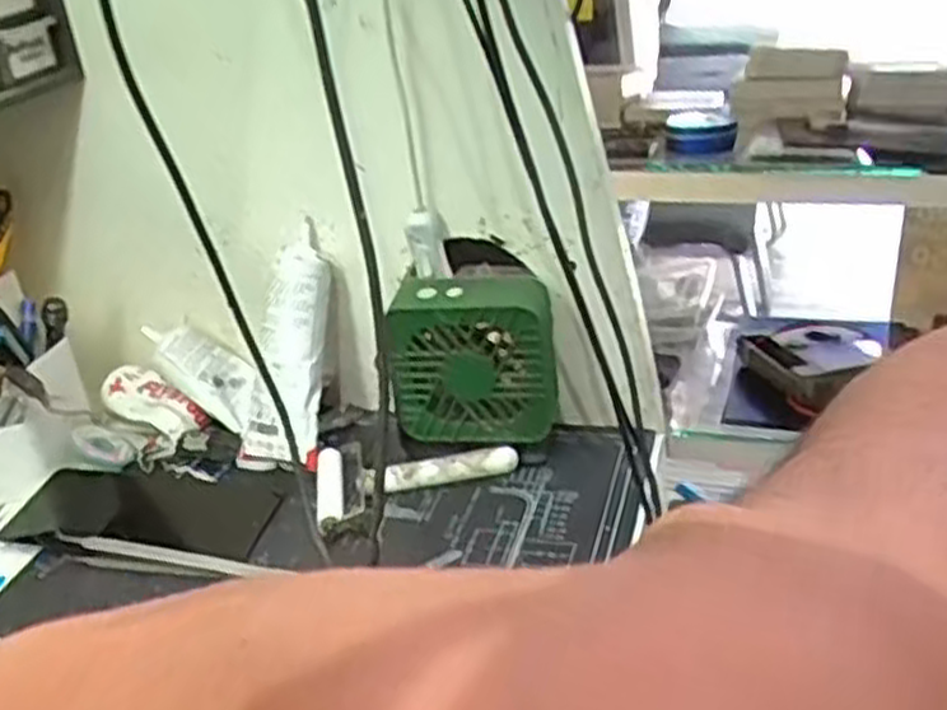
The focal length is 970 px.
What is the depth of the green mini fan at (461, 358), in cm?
60.0
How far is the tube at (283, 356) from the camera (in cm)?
61.6
